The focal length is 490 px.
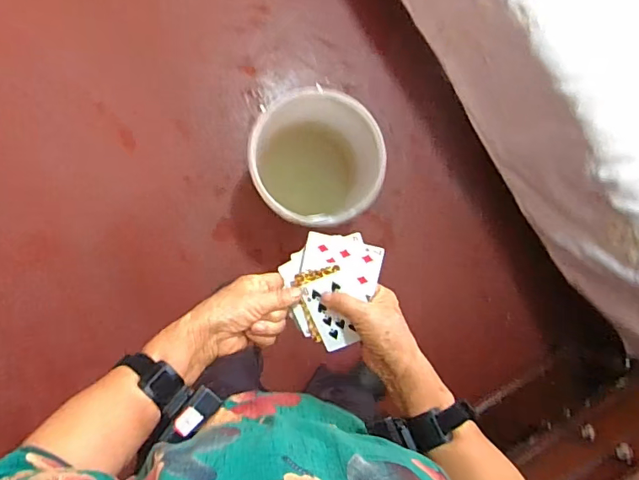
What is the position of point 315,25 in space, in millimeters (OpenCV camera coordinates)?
(-11, -574, 1349)

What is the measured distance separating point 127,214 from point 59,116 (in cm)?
30.6

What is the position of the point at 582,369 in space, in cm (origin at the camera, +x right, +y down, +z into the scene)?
(68.6, 34.0, 128.2)

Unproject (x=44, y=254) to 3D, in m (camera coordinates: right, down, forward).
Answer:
(-0.730, 0.039, 1.279)

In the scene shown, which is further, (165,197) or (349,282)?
(165,197)

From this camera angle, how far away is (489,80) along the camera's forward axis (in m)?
1.11

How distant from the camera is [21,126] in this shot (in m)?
1.28

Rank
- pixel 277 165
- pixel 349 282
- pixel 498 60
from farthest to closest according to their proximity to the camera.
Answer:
pixel 277 165 > pixel 498 60 > pixel 349 282

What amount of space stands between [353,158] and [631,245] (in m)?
0.61

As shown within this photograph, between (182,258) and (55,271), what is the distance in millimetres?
331

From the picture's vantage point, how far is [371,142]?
3.589ft

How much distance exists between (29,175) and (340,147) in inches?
32.61

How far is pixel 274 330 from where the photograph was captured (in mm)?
549

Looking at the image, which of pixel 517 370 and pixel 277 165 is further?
pixel 517 370

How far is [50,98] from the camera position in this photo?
4.216 ft

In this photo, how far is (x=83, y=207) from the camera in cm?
130.6

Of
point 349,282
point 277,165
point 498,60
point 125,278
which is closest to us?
point 349,282

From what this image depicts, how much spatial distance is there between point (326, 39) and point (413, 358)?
108.8cm

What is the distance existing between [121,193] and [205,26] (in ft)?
1.61

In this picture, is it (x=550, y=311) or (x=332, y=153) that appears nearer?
(x=332, y=153)

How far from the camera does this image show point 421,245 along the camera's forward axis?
156.8 cm

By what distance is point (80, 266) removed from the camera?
4.242ft

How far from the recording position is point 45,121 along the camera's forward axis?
1.29 m
